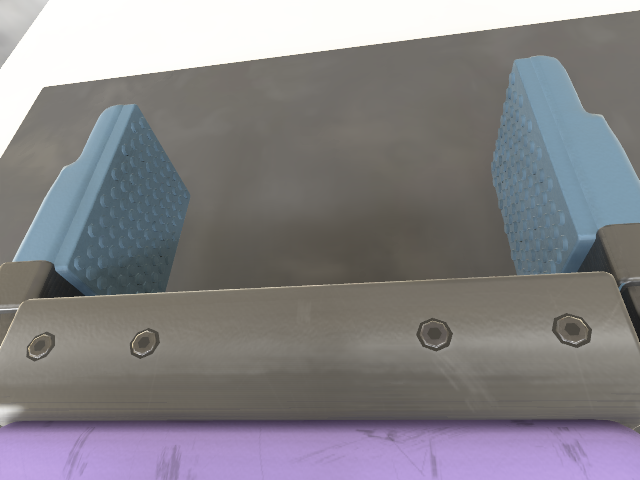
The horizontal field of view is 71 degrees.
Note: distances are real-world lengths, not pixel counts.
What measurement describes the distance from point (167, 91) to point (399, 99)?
121 millimetres

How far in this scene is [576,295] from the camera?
0.063 meters

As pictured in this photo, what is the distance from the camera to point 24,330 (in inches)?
2.92

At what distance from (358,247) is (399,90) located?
8.7 cm

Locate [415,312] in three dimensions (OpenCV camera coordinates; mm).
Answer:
(14, 10, 65)

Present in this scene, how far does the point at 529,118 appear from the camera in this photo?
0.097 metres

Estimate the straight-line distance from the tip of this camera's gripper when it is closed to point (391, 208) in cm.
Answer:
5.1

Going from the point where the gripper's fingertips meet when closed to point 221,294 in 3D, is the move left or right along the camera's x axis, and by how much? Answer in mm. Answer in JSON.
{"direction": "left", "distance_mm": 17}

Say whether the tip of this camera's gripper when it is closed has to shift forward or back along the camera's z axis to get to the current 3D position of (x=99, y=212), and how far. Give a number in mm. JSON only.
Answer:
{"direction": "back", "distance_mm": 26}

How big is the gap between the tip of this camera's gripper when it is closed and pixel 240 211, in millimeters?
65

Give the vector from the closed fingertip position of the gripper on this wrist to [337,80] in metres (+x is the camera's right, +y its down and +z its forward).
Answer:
(0.007, -0.048, 0.091)

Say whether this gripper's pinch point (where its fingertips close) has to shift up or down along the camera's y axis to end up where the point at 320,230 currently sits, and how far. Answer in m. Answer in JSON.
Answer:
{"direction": "down", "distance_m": 0.025}

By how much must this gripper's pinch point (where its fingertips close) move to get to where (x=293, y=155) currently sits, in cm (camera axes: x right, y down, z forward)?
(-1.3, -0.7, 6.6)

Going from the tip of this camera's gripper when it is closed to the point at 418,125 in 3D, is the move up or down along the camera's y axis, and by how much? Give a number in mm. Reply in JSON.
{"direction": "up", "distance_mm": 20}

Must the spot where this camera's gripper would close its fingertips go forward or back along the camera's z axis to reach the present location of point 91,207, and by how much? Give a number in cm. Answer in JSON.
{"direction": "back", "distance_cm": 2.9}

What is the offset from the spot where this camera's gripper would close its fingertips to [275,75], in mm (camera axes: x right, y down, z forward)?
(-24, -55, 101)

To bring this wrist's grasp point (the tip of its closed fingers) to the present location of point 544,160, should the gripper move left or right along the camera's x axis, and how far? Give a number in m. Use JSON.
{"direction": "right", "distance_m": 0.043}

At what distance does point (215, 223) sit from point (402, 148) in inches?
3.22

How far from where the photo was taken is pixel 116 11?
12.96 inches

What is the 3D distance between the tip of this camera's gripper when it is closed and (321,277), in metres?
0.051
